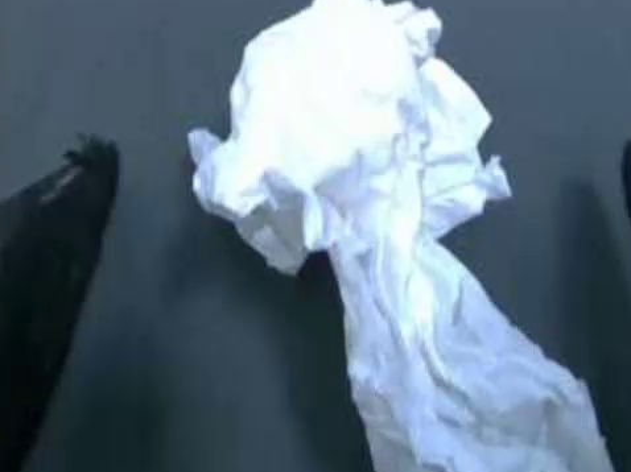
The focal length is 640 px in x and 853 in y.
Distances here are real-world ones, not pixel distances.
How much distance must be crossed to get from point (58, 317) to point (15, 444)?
0.056ft

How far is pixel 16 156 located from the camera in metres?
0.138

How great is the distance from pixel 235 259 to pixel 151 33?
55 mm

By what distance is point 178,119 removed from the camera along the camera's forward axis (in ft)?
0.483

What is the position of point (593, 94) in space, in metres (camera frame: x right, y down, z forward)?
(0.073, -0.028, 0.163)

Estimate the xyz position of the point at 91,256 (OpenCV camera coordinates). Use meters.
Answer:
(-0.041, 0.003, 0.117)

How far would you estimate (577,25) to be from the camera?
174 mm

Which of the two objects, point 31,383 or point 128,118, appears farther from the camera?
point 128,118

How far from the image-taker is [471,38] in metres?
0.167

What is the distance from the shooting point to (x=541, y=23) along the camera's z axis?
17.3 centimetres

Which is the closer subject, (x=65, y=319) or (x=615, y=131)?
(x=65, y=319)

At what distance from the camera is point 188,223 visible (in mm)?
136

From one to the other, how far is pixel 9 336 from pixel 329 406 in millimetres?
56

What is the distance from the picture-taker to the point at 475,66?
0.163 meters

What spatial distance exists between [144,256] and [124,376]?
2.0 cm

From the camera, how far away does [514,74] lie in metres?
0.163

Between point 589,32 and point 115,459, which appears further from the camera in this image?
point 589,32

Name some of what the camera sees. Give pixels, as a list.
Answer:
- tissue (380, 220)
